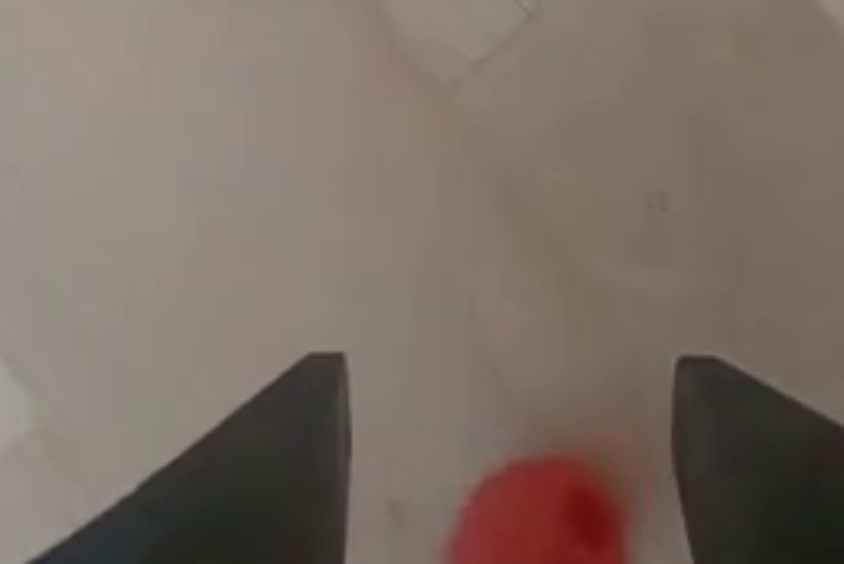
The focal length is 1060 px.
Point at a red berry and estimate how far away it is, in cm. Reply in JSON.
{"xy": [536, 546], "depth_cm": 13.7}
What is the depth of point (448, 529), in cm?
14.7
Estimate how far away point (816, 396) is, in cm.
13.0
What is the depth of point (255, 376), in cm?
15.5
